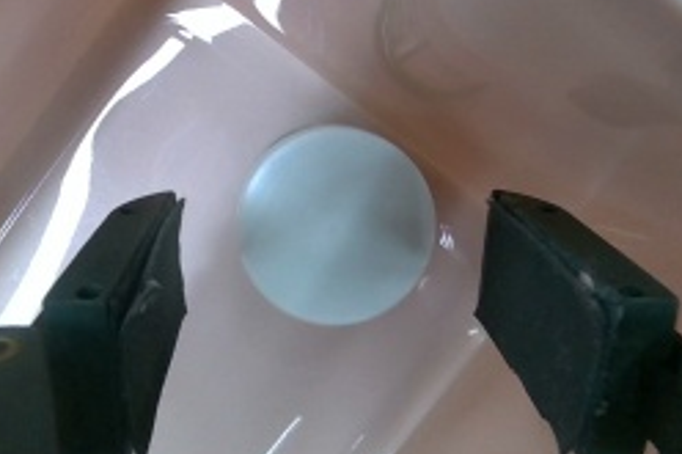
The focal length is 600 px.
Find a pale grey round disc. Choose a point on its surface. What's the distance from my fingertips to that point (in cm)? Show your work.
Where the fingertips would meet: pixel (326, 238), depth: about 11.4 cm
Pale grey round disc: pixel (339, 227), depth: about 16.6 cm
Ahead = object depth - fingertip depth = 16.6 - 11.4 = 5.2 cm
Right of the fingertips: about 0.8 cm
Down from the fingertips: about 0.0 cm
Total distance = sqrt(ahead^2 + right^2 + down^2) = sqrt(5.2^2 + 0.8^2 + 0.0^2) = 5.3 cm
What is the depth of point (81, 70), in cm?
16.7
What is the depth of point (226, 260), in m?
0.17
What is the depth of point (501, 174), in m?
0.16
